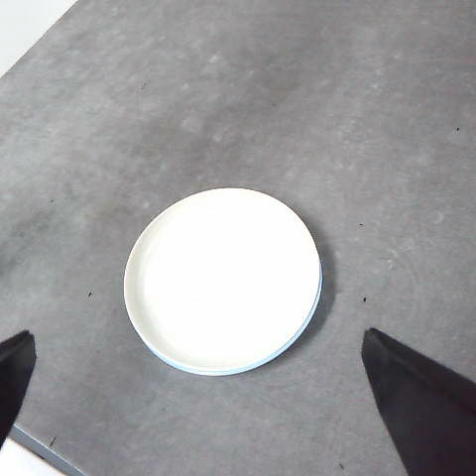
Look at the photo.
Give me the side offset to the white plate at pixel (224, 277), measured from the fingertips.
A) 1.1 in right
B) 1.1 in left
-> A
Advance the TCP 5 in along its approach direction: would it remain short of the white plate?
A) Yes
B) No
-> A
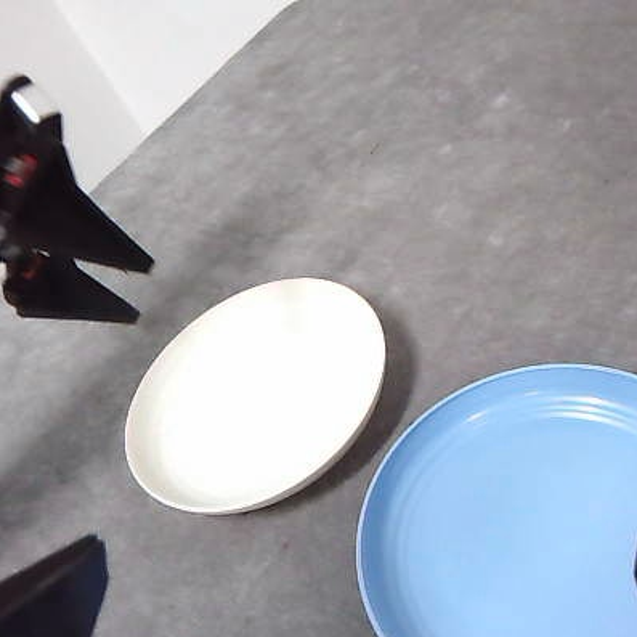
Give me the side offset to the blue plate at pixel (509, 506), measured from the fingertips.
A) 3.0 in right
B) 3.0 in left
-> A
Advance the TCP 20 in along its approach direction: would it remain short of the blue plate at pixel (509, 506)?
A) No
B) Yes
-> A
